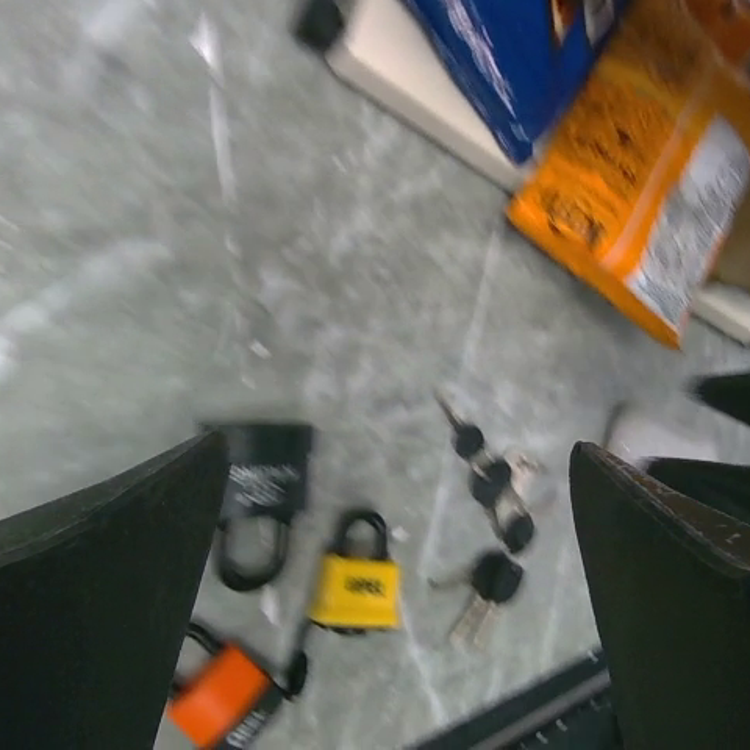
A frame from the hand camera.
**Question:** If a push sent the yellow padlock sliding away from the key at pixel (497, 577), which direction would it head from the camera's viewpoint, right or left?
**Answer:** left

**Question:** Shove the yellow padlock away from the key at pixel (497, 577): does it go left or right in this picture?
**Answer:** left

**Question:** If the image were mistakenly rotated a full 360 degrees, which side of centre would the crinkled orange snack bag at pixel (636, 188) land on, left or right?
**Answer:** right

